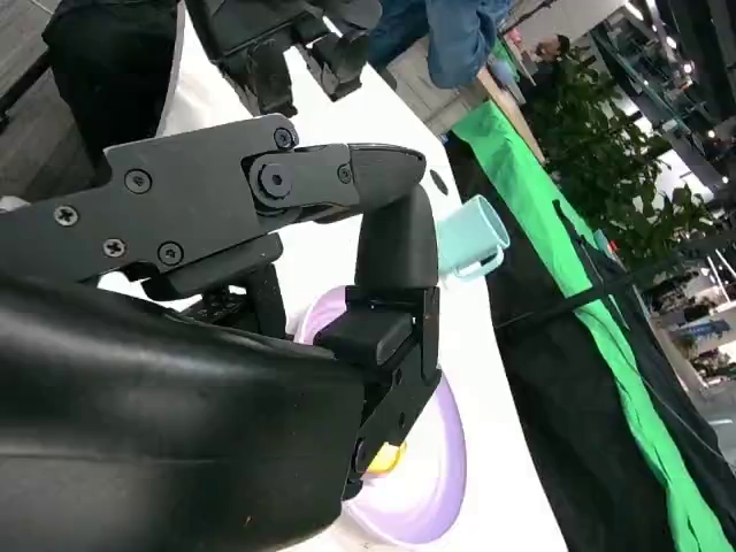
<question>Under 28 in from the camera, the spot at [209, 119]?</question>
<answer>Yes.</answer>
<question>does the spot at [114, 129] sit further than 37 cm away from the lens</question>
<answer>Yes.</answer>
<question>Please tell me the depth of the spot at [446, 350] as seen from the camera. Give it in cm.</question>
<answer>43.1</answer>
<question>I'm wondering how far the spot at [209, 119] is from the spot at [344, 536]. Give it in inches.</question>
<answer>11.5</answer>
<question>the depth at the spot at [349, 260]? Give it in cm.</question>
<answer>37.7</answer>
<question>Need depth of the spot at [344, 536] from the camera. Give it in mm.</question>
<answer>239</answer>
